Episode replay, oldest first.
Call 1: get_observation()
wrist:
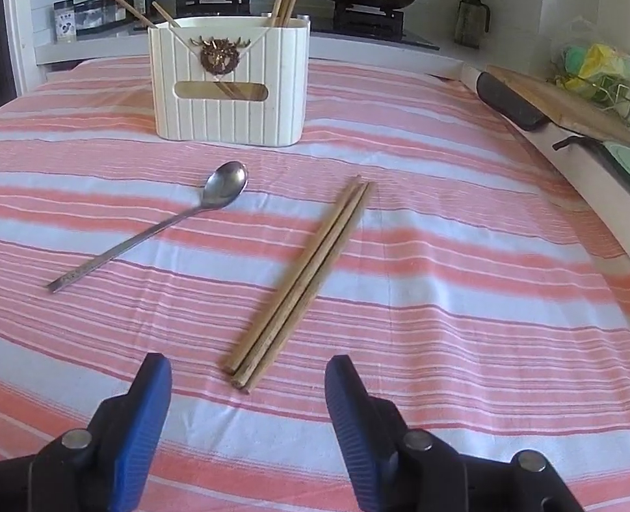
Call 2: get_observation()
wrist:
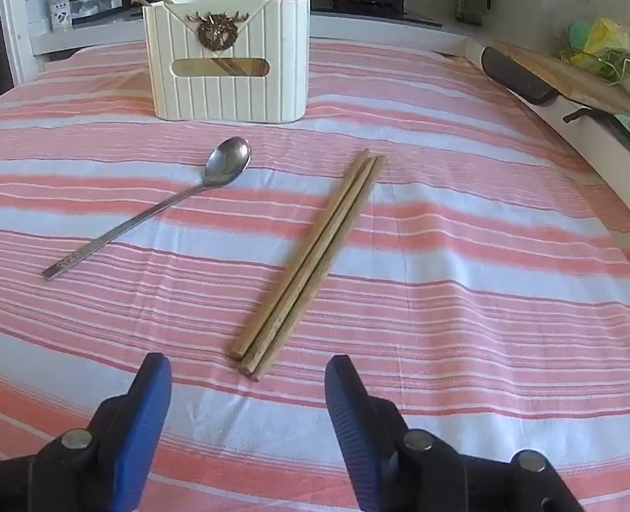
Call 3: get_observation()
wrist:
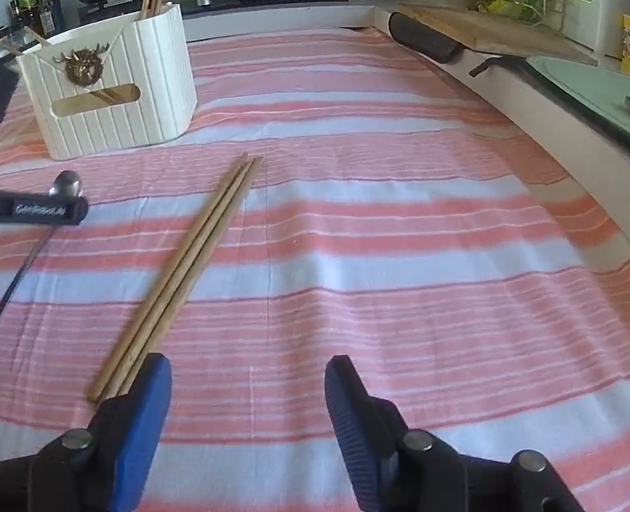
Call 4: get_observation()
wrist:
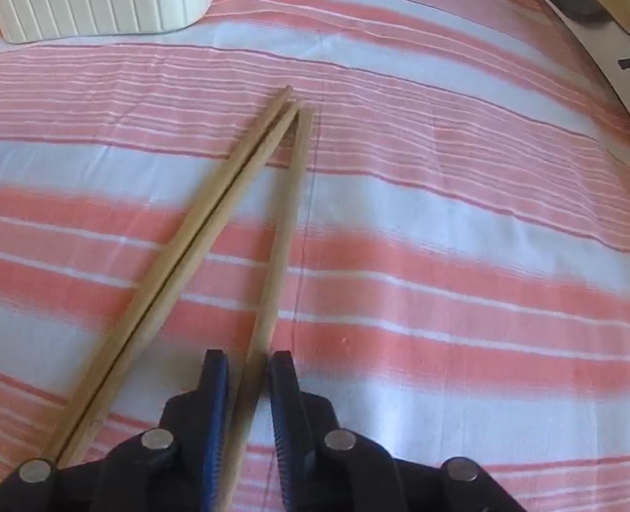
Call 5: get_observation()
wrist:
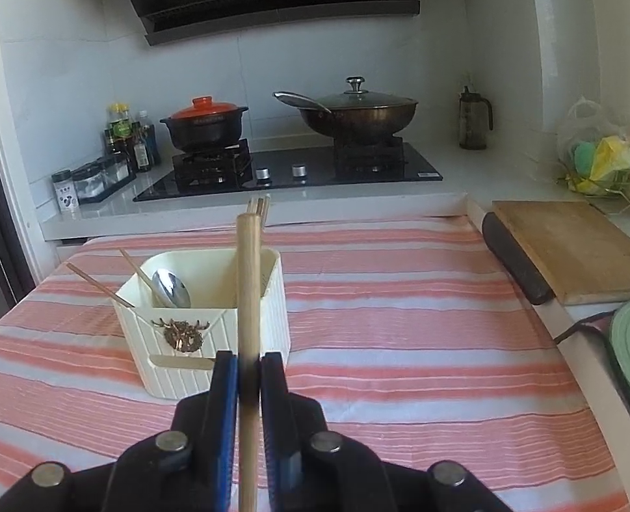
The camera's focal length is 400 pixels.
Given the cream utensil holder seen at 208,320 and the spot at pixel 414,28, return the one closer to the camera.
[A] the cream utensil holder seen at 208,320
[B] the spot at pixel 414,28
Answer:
A
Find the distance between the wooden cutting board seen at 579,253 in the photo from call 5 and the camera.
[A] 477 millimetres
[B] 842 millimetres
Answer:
A
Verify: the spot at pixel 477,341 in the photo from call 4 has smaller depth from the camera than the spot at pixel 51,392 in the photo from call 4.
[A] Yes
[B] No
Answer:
B
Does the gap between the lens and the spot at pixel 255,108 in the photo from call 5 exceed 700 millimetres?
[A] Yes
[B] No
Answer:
A
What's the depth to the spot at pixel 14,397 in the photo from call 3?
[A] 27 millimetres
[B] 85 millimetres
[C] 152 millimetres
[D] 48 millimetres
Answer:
C
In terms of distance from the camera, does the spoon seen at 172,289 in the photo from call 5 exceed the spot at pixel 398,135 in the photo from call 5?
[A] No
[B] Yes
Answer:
A
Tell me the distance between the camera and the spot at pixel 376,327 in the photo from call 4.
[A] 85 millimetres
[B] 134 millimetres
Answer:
B
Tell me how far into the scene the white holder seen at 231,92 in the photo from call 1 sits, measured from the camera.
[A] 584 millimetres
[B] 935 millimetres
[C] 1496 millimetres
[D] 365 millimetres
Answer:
D
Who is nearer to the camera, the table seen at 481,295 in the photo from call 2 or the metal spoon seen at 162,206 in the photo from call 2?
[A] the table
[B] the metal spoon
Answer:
A
